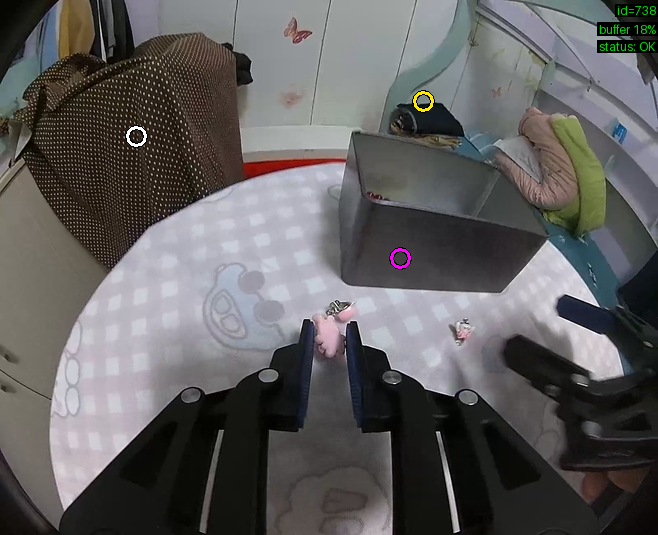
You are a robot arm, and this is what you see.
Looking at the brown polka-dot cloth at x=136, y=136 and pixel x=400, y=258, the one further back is the brown polka-dot cloth at x=136, y=136.
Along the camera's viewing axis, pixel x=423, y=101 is 108.9 centimetres out.
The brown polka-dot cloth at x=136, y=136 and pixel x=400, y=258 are 49.8 centimetres apart.
